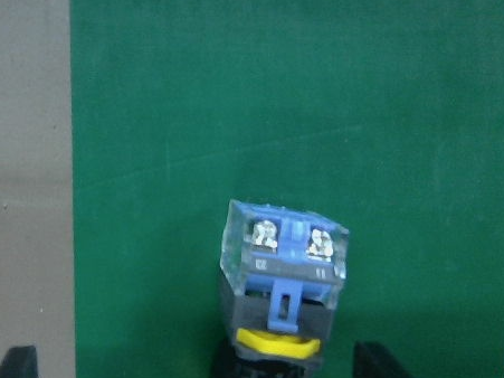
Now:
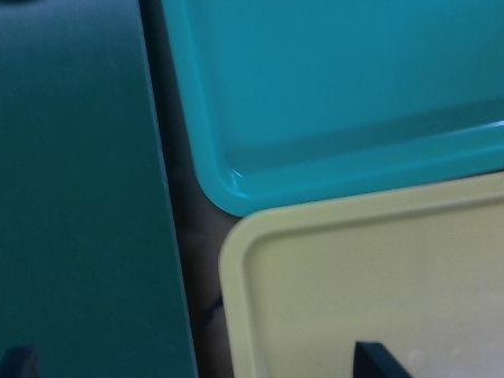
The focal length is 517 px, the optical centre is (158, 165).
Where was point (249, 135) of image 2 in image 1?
out of view
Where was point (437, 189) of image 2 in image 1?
out of view
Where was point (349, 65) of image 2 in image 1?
out of view
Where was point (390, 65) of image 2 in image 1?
out of view
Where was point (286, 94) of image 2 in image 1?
out of view
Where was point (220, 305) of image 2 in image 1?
out of view
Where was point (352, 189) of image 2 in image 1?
out of view
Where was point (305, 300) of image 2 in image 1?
out of view
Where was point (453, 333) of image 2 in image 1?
out of view
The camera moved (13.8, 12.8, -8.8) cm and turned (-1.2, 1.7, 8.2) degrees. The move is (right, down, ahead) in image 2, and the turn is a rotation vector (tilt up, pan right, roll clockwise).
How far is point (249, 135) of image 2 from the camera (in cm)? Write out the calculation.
Same point in image 1: out of view, so can't triangulate
Depth ~ 34.7 cm
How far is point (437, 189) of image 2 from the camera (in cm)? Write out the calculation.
Same point in image 1: out of view, so can't triangulate
Depth ~ 32.9 cm
